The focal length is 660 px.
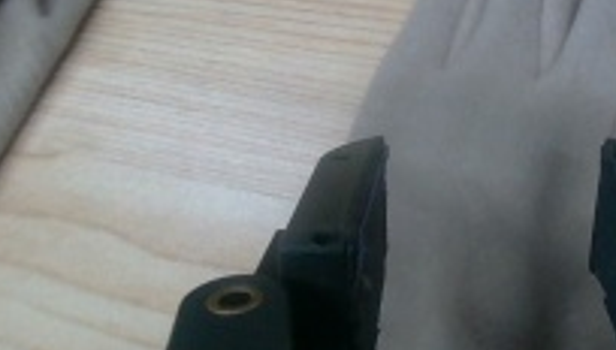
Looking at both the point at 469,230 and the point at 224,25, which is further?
the point at 224,25

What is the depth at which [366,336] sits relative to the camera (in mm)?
80

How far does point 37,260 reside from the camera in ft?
0.540

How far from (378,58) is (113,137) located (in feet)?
0.230

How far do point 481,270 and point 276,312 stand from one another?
0.062m

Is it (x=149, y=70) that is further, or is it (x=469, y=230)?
(x=149, y=70)

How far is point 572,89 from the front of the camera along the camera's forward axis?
14.3 cm

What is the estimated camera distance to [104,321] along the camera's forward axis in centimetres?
15.3

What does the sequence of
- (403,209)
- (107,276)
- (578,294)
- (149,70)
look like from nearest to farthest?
(578,294), (403,209), (107,276), (149,70)

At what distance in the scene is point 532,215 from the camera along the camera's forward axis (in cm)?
12.5

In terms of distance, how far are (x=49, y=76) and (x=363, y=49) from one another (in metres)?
0.085

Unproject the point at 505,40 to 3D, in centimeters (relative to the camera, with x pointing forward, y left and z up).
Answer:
(15.6, -4.9, 3.3)

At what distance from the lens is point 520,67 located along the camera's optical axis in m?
0.151

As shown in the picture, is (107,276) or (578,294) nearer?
(578,294)

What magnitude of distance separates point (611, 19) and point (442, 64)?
4.3cm

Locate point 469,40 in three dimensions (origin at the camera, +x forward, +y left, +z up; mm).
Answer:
(160, -40, 34)

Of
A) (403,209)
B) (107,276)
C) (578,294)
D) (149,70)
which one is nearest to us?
(578,294)

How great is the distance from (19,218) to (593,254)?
13.4 centimetres

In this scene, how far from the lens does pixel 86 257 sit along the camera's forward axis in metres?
0.162

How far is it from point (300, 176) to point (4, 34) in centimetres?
8.7

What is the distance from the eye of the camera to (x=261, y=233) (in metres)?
0.154

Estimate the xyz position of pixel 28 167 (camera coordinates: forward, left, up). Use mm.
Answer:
(178, 68, 2)

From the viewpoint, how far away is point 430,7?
168 millimetres
